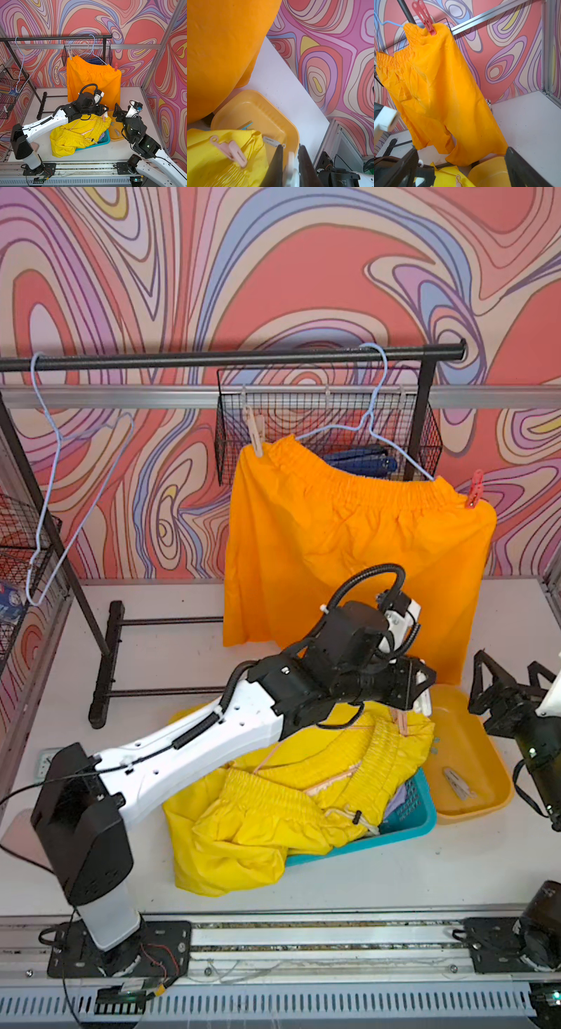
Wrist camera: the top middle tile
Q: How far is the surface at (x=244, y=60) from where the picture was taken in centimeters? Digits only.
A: 16.4
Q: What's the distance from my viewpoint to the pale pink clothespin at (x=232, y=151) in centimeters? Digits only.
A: 19.3
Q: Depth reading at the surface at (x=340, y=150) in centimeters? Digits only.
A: 51.8
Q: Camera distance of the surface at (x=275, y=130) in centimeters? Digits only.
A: 38.8
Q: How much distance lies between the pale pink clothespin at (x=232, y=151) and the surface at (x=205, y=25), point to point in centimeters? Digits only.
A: 18.1
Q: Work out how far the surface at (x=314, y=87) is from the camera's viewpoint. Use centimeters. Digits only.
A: 58.9
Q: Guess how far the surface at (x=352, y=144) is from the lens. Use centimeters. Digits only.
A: 58.6
